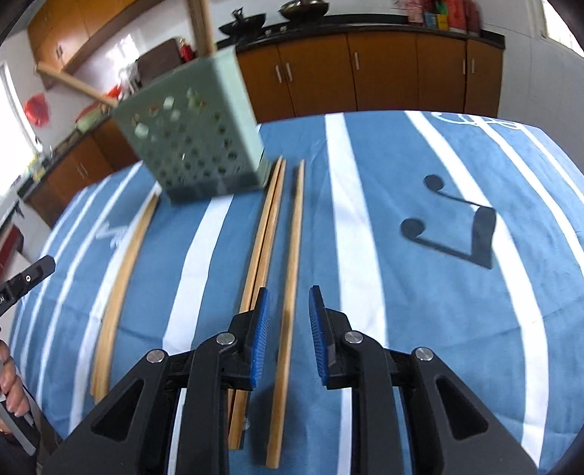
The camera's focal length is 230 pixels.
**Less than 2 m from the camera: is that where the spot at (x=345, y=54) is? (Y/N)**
Y

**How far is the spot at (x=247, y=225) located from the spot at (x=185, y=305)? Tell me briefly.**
I'd say 0.089 m.

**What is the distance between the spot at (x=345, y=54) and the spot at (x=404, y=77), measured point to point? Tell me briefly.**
Best guess: 0.378 m.

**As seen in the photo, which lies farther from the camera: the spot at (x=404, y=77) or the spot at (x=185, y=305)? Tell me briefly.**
The spot at (x=404, y=77).

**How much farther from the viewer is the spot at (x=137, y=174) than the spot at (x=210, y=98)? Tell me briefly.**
Approximately 0.209 m.

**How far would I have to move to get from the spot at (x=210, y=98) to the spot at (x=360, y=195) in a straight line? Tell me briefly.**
I'd say 0.155 m.

